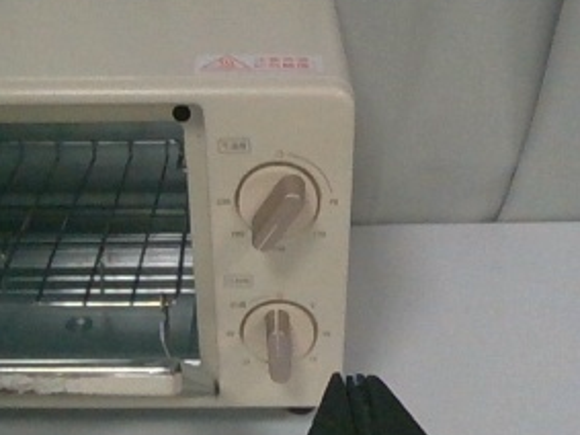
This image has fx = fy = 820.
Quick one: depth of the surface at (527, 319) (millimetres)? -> ~540 millimetres
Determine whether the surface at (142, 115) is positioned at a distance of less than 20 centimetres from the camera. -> no
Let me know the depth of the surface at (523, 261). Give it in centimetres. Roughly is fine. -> ~60 centimetres
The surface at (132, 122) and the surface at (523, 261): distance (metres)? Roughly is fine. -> ~0.35 metres
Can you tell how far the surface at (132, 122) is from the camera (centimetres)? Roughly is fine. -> ~34 centimetres
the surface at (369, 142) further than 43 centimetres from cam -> yes
